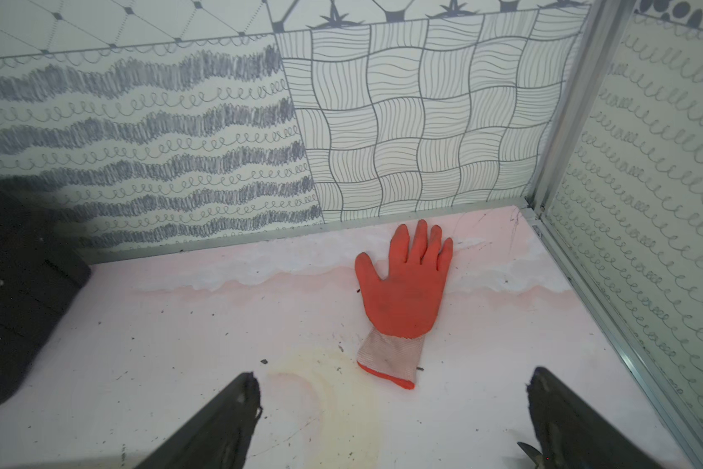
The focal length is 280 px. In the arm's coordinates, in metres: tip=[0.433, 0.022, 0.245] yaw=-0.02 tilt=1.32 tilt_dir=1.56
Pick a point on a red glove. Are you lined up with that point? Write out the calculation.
Red glove: at (403, 285)
Going straight down, the gripper lands: below the image
Gap right in the image: about 0.009 m
Gap up in the image: about 0.194 m
Image right, in the arm's axes = (cos(yaw), sin(yaw)) = (cos(-0.02), sin(-0.02)) = (1.000, -0.020)
Image up, in the arm's axes = (-sin(yaw), cos(yaw)) = (0.020, 1.000)
Move = gap right * image right + gap up * image up = 0.009 * (1.000, -0.020) + 0.194 * (0.020, 1.000) = (0.013, 0.194) m
Goal = tip + move = (0.433, 0.022) + (0.013, 0.194) = (0.446, 0.216) m
Length of the move = sqrt(0.013^2 + 0.194^2) = 0.194 m
Lined up (within 0.02 m)? 0.194 >= 0.02, so no
